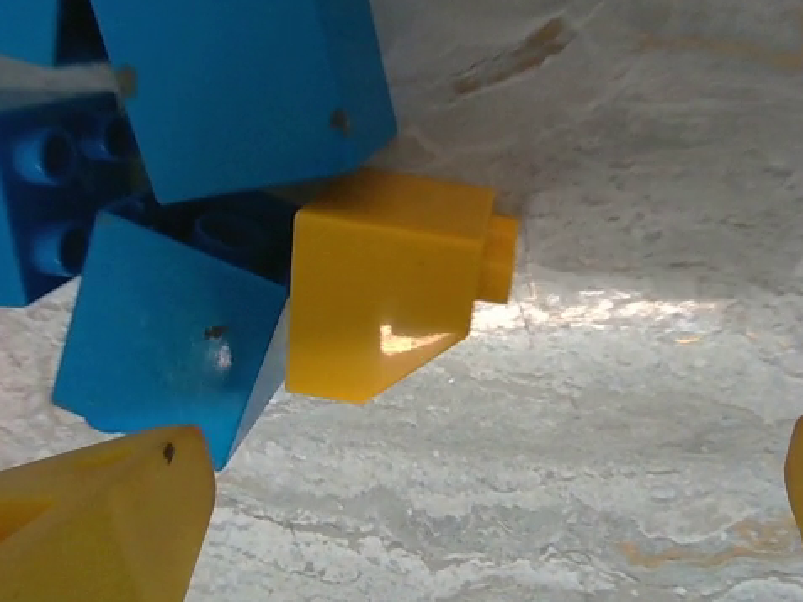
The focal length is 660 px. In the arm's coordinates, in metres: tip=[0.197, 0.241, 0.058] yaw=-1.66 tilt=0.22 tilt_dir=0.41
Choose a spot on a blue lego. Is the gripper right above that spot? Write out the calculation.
Blue lego: at (234, 10)
Going straight down, the gripper lands at: (521, 325)
Offset right in the picture ≈ -0.036 m
Offset up in the picture ≈ 0.062 m
Picture right, in the arm's axes = (cos(yaw), sin(yaw)) = (cos(-1.66), sin(-1.66)) = (-0.089, -0.996)
Picture up, in the arm's axes = (-sin(yaw), cos(yaw)) = (0.996, -0.089)
Move = offset right · picture right + offset up · picture up = -0.036 · (-0.089, -0.996) + 0.062 · (0.996, -0.089) = (0.065, 0.030) m
Target = tip + move = (0.197, 0.241) + (0.065, 0.030) = (0.262, 0.271) m
Length of the move = √(0.065² + 0.030²) = 0.072 m
Lined up (within 0.02 m)? 0.072 ≥ 0.02, so no
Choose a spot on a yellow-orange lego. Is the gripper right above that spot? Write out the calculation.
Yellow-orange lego: at (396, 251)
Going straight down, the gripper lands at: (521, 325)
Offset right in the picture ≈ -0.015 m
Offset up in the picture ≈ 0.027 m
Picture right, in the arm's axes = (cos(yaw), sin(yaw)) = (cos(-1.66), sin(-1.66)) = (-0.089, -0.996)
Picture up, in the arm's axes = (-sin(yaw), cos(yaw)) = (0.996, -0.089)
Move = offset right · picture right + offset up · picture up = -0.015 · (-0.089, -0.996) + 0.027 · (0.996, -0.089) = (0.028, 0.013) m
Target = tip + move = (0.197, 0.241) + (0.028, 0.013) = (0.225, 0.254) m
Length of the move = √(0.028² + 0.013²) = 0.031 m
Lined up (within 0.02 m)? 0.031 ≥ 0.02, so no
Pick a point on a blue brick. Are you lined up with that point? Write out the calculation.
Blue brick: at (41, 158)
Going straight down, the gripper lands at: (521, 325)
Offset right in the picture ≈ -0.073 m
Offset up in the picture ≈ 0.041 m
Picture right, in the arm's axes = (cos(yaw), sin(yaw)) = (cos(-1.66), sin(-1.66)) = (-0.089, -0.996)
Picture up, in the arm's axes = (-sin(yaw), cos(yaw)) = (0.996, -0.089)
Move = offset right · picture right + offset up · picture up = -0.073 · (-0.089, -0.996) + 0.041 · (0.996, -0.089) = (0.047, 0.069) m
Target = tip + move = (0.197, 0.241) + (0.047, 0.069) = (0.244, 0.310) m
Length of the move = √(0.047² + 0.069²) = 0.083 m
Lined up (within 0.02 m)? 0.083 ≥ 0.02, so no
